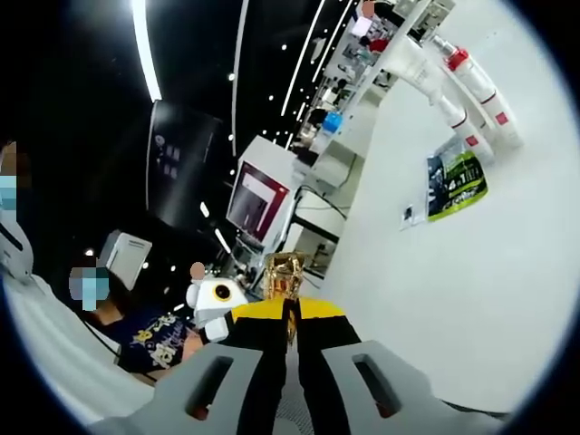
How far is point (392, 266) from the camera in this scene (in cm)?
28.2

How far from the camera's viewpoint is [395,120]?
58.5 centimetres

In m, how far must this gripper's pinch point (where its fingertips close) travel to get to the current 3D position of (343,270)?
0.357

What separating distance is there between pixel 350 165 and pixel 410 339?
4008 millimetres

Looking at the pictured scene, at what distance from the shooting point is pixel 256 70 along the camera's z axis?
3.016 metres

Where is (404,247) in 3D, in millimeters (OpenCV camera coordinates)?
(188, 56, 277)

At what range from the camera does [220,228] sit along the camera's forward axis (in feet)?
14.490

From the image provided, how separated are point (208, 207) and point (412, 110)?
461.5 centimetres

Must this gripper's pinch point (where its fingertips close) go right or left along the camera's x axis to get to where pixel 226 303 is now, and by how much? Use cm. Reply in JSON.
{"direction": "left", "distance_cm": 10.1}

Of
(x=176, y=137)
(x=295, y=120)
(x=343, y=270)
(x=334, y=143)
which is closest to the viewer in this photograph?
(x=343, y=270)

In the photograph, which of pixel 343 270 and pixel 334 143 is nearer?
pixel 343 270

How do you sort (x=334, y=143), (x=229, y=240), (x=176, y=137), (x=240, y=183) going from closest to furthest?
1. (x=176, y=137)
2. (x=240, y=183)
3. (x=334, y=143)
4. (x=229, y=240)

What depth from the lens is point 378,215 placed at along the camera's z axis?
0.426 m

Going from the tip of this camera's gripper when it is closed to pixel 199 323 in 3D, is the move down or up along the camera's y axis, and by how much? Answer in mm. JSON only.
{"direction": "down", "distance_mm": 85}

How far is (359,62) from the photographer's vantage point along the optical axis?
11.811ft

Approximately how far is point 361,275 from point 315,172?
3.760 meters

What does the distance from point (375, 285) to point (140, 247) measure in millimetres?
2967

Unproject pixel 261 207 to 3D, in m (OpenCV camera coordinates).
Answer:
(-0.126, -0.030, 0.790)

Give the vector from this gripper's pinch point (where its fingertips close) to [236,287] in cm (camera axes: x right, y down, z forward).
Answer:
(-9.1, 5.1, 12.9)

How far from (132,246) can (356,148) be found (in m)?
3.695

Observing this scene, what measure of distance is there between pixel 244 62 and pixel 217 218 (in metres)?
3.511

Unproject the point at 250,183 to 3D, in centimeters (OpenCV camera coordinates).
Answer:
(-16.6, -12.4, 75.4)

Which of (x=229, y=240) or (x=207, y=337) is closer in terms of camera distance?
(x=207, y=337)

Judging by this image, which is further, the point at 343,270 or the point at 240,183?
the point at 240,183

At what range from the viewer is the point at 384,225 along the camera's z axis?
0.377 m

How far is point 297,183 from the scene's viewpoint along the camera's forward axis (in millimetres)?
4505

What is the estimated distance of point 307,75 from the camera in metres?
4.675
